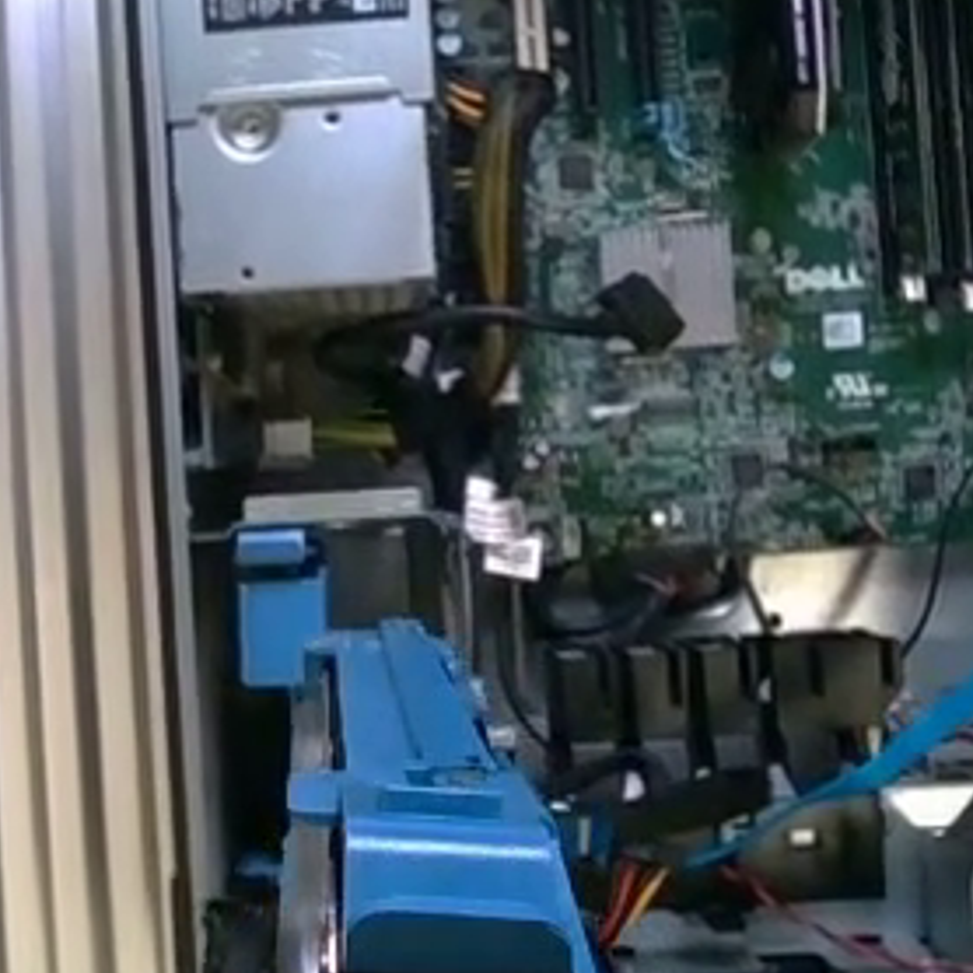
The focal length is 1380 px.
- If the blue bracket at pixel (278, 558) were nudged away from the picture's centre line, which way would it travel, right or left?
- Left
- Which side of the blue bracket do I nudge, left or right, so it ends up farther from the middle of the image?
- Right
